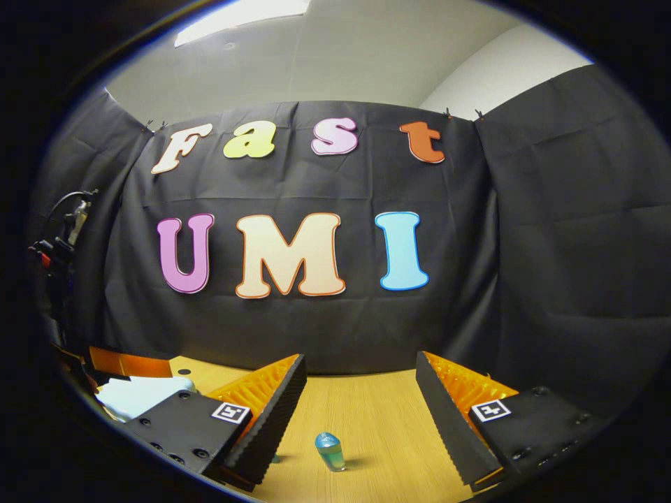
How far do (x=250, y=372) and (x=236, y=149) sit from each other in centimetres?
101.7

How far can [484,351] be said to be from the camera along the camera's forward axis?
66.0 cm

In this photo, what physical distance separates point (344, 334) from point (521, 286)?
66.9 centimetres

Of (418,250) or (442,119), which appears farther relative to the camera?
(442,119)

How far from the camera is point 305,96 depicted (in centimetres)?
211.0

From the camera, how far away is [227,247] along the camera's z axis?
701 mm

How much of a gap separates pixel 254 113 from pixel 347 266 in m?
1.023

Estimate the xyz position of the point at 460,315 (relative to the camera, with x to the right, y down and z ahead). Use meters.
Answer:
(0.457, 0.268, 0.698)

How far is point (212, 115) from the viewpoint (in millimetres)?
905

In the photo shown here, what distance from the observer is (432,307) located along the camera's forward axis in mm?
690

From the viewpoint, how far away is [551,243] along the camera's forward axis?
504mm

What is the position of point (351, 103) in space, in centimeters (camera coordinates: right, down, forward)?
(5.7, -91.0, 96.6)

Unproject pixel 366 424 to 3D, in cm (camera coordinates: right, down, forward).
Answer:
(5.8, 48.0, 38.9)

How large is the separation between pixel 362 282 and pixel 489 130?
1180mm

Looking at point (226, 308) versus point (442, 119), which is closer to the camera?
point (226, 308)

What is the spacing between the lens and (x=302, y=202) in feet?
2.554

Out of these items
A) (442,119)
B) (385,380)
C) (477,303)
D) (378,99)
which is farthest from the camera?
(378,99)

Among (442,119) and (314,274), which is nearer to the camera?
(314,274)

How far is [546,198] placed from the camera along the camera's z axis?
21.08 inches

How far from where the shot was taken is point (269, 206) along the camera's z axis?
76.2 centimetres

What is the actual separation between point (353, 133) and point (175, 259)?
0.943 metres

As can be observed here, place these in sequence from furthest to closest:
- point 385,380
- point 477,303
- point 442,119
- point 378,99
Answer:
1. point 378,99
2. point 442,119
3. point 477,303
4. point 385,380

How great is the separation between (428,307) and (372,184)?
0.554 metres
